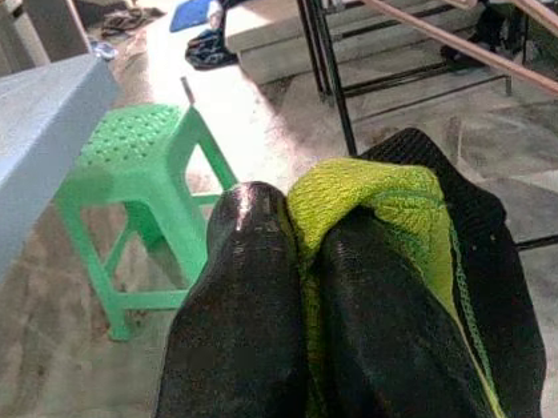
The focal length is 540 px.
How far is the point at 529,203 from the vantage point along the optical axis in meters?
1.15

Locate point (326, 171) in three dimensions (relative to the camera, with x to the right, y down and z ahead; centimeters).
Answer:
(0.8, -0.6, 8.9)

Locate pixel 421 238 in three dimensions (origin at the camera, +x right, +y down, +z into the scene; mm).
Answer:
(24, 5, 91)

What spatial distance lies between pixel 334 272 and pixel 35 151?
37.2 cm

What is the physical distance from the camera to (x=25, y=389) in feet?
3.64

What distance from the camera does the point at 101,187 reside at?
902 millimetres

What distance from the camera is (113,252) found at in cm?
119.4

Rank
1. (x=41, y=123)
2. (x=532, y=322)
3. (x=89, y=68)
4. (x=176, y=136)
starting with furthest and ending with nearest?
1. (x=176, y=136)
2. (x=89, y=68)
3. (x=41, y=123)
4. (x=532, y=322)

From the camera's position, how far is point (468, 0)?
1.335ft

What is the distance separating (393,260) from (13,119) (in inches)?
17.00

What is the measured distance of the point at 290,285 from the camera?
6.7 cm

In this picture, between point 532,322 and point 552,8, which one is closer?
point 532,322

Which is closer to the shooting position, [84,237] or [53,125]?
[53,125]

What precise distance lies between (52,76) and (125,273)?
87.9cm

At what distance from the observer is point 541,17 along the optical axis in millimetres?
384

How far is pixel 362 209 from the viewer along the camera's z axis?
8.3 cm

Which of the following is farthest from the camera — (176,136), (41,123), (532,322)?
(176,136)

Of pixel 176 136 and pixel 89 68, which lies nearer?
pixel 89 68

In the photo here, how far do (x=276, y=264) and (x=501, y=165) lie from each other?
51.13 inches

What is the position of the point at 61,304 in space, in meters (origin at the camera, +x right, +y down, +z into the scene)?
(-0.513, 0.225, 1.280)

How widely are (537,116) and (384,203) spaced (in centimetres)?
143.7

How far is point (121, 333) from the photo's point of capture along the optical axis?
3.732 ft
